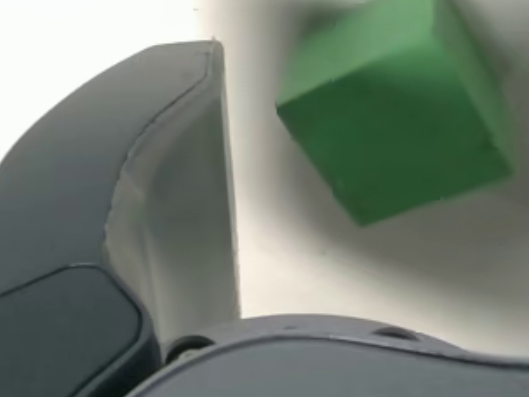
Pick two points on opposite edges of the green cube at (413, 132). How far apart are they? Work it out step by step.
Physical size ~ 5.2 cm
Edges: (344, 16), (451, 195)
Apparent size = sqrt((451 - 344)**2 + (195 - 16)**2) = 209 px
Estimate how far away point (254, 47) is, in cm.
19.5
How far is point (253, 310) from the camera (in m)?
0.252
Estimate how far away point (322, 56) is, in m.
0.166
